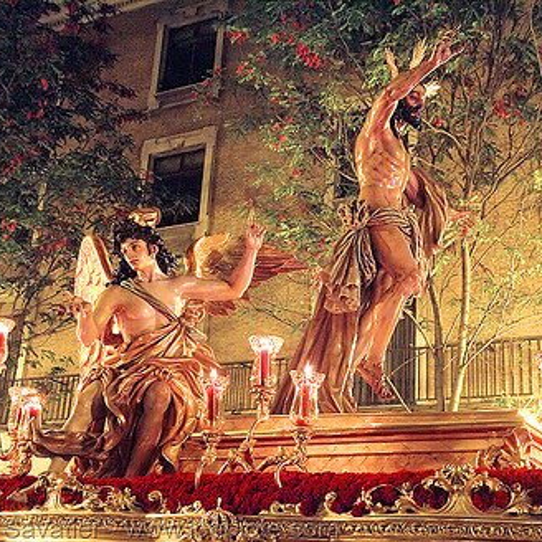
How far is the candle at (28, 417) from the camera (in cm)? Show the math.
Opposite edges: (25, 386), (22, 441)
Actual size: about 31.7 cm
Apparent size = sqrt((25 - 22)^2 + (441 - 386)^2) = 55 px
Focal length: about 960 px
Depth = focal length * actual size / apparent size = 960 * 31.7 / 55 = 553.3 cm
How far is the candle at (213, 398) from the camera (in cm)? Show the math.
Opposite edges: (212, 370), (211, 426)
Actual size: about 26.2 cm
Apparent size = sqrt((212 - 211)^2 + (426 - 370)^2) = 56 px
Depth = focal length * actual size / apparent size = 960 * 26.2 / 56 = 449.1 cm
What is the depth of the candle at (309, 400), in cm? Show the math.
Opposite edges: (307, 365), (307, 427)
Actual size: about 28.1 cm
Apparent size = 427 - 365 = 62 px
Depth = focal length * actual size / apparent size = 960 * 28.1 / 62 = 435.1 cm
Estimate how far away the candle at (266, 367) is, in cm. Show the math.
Opposite edges: (265, 348), (265, 386)
Actual size: about 17.5 cm
Apparent size = 386 - 348 = 38 px
Depth = focal length * actual size / apparent size = 960 * 17.5 / 38 = 442.1 cm
